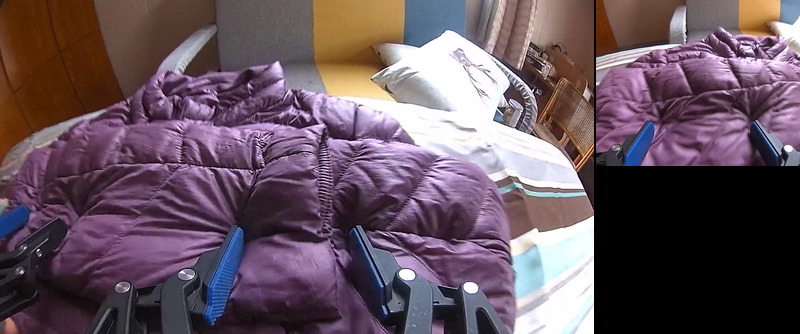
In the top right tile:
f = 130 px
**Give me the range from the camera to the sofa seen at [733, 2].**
That's 71.9 cm.

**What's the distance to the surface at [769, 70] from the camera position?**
It's 14.0 cm away.

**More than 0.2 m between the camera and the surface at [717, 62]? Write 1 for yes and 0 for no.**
0

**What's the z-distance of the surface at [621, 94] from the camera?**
It's about 13.2 cm away.

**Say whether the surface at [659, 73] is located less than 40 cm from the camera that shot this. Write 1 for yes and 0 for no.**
1

